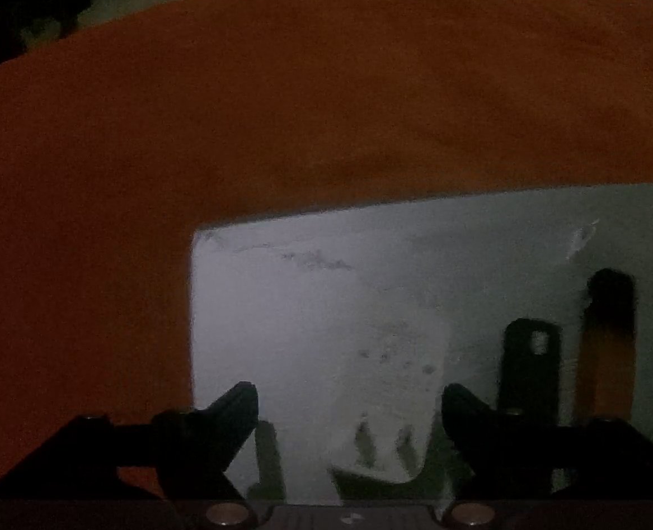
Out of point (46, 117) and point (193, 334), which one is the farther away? Point (46, 117)
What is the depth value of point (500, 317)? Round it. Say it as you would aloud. Twenty centimetres
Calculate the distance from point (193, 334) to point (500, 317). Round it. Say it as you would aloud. Fifteen centimetres
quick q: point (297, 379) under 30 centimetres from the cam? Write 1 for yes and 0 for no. 1
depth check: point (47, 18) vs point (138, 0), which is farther Point (138, 0)
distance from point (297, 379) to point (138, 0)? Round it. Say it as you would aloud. Two hundred eight centimetres
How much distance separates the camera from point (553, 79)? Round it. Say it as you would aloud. Thirty-three centimetres
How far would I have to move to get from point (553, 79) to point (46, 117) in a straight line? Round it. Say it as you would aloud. Fifty centimetres
